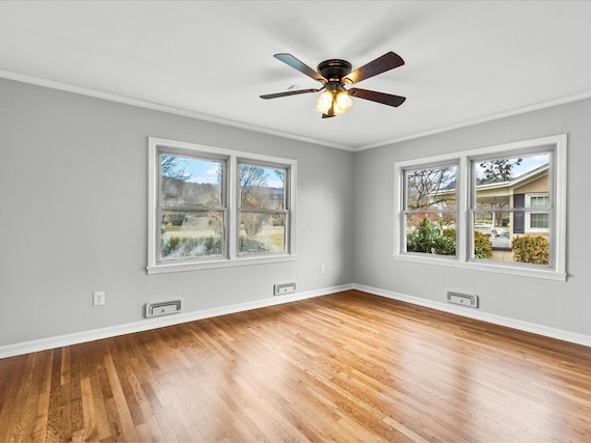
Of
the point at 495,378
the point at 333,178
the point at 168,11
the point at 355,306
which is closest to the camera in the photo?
the point at 168,11

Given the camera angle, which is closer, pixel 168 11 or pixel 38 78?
pixel 168 11

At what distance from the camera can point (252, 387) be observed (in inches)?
95.0

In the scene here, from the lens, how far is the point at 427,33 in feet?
7.27

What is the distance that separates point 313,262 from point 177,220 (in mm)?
2236

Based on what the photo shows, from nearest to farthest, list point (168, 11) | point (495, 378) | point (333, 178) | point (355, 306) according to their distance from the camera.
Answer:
point (168, 11)
point (495, 378)
point (355, 306)
point (333, 178)

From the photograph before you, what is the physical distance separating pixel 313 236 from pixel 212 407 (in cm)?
331

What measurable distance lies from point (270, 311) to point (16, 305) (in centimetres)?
265

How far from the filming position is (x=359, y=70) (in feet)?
7.37

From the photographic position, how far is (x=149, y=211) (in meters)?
3.68

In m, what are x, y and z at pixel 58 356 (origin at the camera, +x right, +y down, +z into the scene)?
(-2.15, 1.23, 2.97)

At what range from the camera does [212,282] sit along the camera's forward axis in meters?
4.16

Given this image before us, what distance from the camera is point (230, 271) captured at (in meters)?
4.32

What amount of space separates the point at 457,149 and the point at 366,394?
3.43m

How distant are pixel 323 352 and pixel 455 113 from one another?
317 cm

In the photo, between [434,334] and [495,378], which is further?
[434,334]

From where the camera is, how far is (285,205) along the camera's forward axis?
4979 mm

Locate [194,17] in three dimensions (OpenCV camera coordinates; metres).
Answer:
(-0.66, -1.34, 2.11)

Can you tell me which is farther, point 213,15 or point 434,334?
point 434,334

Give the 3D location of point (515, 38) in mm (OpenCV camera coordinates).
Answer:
(1579, -1309, 2247)

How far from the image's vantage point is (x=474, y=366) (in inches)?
107

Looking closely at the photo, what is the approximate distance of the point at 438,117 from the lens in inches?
158

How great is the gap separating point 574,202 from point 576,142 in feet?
2.06
